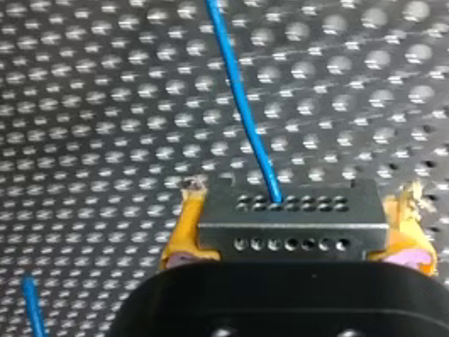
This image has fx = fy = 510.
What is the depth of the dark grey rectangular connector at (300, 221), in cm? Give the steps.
Real size ≈ 4.4 cm
Edges: (198, 225), (384, 219)
Apparent size = √((384 - 198)² + (225 - 219)²) = 186 px
Depth = focal length × real size / apparent size = 510 × 4.4 / 186 = 12.1 cm
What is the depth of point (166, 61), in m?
0.293
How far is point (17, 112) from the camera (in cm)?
34.8
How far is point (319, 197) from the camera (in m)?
0.127
